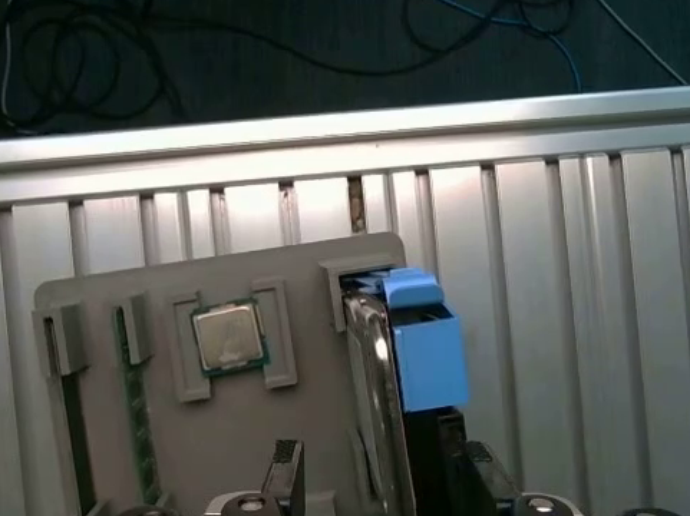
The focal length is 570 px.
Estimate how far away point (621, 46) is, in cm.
125.8
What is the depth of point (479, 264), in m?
0.339
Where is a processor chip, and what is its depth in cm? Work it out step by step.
Pixel: (228, 330)
Edge pixels: (223, 306), (236, 370)
Size in pixels = sqrt((236 - 223)^2 + (370 - 306)^2) = 65 px
Real size: about 3.6 cm
Depth = focal length * real size / size in pixels = 570 * 3.6 / 65 = 31.6 cm
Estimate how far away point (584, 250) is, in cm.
34.3
